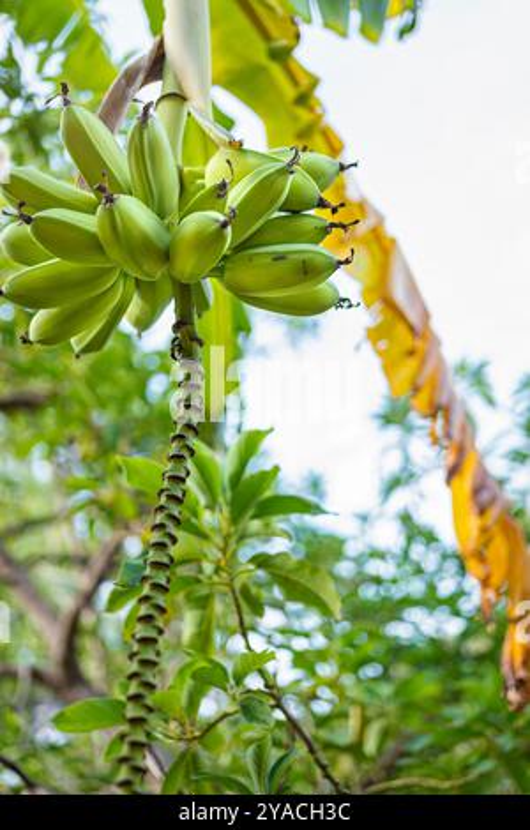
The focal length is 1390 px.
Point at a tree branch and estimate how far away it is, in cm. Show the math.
Position in the image: (280, 698)
Endpoints: (227, 569), (338, 793)
Apparent span = √((338 - 227)² + (793 - 569)²) = 250 px
Real span ≈ 31.6 cm
Distance from the camera = focal length · real span / apparent span = 1390 · 31.6 / 250 = 175.7 cm
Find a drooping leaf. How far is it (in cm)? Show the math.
Position in the image: (301, 581)
Endpoints: (257, 555), (340, 606)
Apparent span = √((340 - 257)² + (606 - 555)²) = 97 px
Real span ≈ 12.8 cm
Distance from the camera = focal length · real span / apparent span = 1390 · 12.8 / 97 = 183.4 cm
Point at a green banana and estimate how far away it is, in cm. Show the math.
Position in the image: (280, 269)
Endpoints: (225, 276), (350, 260)
Apparent span = √((350 - 225)² + (276 - 260)²) = 126 px
Real span ≈ 12.5 cm
Distance from the camera = focal length · real span / apparent span = 1390 · 12.5 / 126 = 137.9 cm
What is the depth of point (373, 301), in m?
1.805
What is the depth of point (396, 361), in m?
1.812
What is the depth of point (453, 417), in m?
1.804
